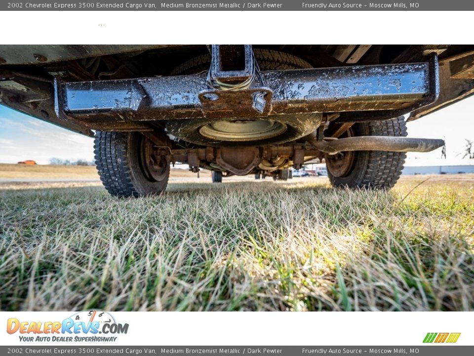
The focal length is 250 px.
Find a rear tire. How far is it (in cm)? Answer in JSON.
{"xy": [369, 160], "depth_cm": 123.0}
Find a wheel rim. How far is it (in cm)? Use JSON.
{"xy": [242, 129], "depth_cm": 124.2}
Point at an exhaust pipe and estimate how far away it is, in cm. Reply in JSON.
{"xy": [375, 144], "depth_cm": 101.7}
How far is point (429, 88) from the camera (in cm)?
71.4
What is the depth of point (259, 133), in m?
1.20
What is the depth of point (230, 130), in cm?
124.0
